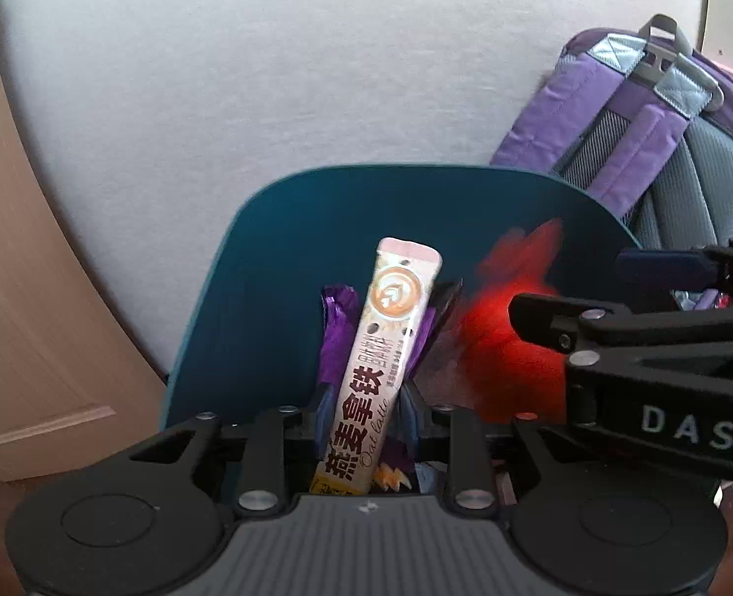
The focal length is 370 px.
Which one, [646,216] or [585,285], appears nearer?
[585,285]

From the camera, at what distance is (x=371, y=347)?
144 mm

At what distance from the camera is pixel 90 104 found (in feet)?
1.047

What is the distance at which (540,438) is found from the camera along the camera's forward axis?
0.258ft

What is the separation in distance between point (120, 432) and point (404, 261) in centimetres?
80.0

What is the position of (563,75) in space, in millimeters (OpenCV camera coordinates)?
(189, -215, 275)

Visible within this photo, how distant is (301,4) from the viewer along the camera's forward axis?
0.986 feet

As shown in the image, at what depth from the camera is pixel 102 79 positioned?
30.3 cm

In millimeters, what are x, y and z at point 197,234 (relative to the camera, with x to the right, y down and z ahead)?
(-245, -92, 497)

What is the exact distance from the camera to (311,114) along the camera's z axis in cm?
40.1

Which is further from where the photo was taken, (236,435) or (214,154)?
(214,154)

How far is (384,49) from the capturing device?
35.2cm

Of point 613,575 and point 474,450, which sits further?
point 474,450

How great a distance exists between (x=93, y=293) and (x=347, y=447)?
510 mm

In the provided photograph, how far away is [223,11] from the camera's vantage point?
28.8 cm

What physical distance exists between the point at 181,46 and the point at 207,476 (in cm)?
43.3

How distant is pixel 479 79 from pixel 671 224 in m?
0.283

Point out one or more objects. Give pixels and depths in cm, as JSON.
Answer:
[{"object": "teal bin", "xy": [272, 295], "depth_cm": 22.8}, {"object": "oat latte sachet", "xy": [371, 369], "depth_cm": 14.2}]
